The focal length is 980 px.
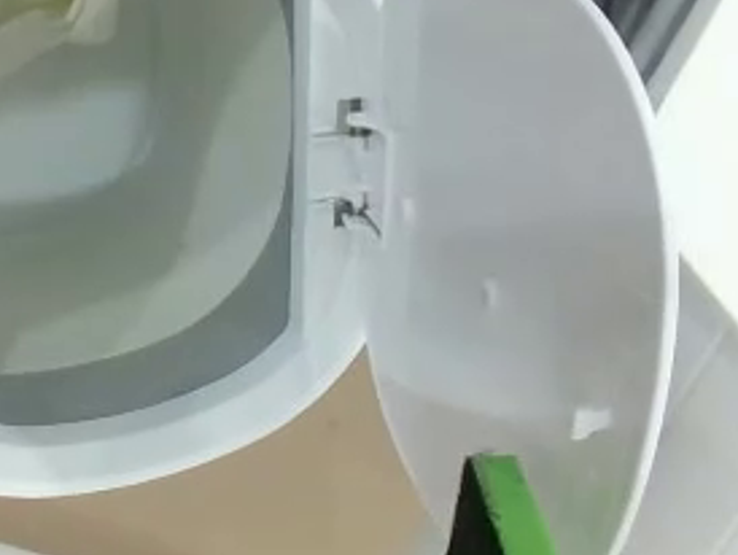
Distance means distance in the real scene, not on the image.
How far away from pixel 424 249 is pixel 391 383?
0.036m

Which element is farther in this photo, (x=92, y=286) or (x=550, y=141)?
(x=92, y=286)

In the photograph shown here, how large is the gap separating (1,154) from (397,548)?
0.299 meters

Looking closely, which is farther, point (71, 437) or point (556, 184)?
point (71, 437)

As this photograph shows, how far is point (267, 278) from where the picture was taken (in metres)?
0.261

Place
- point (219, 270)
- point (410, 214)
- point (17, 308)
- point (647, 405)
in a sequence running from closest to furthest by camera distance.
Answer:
point (647, 405), point (410, 214), point (219, 270), point (17, 308)

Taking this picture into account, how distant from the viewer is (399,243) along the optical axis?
20.8 centimetres

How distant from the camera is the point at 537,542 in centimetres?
11.7

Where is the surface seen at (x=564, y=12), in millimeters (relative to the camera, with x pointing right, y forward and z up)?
(29, 135, 37)

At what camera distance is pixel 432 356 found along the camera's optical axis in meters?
0.193

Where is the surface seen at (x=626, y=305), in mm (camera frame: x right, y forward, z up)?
(35, 131, -4)

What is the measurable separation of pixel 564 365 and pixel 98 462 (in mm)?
117

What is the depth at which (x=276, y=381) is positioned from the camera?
23.4 cm

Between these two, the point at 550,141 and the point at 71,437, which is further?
the point at 71,437

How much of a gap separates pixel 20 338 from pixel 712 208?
393 millimetres

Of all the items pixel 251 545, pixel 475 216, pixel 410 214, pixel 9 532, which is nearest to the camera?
pixel 475 216

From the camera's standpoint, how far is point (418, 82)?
0.189 m

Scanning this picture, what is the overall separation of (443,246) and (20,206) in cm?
18.3

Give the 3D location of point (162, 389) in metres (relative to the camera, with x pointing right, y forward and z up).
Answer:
(-0.051, 0.240, -0.028)

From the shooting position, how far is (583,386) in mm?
141

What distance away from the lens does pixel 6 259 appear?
319mm

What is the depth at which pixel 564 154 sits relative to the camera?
0.141 m

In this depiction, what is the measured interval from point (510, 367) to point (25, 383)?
0.442ft
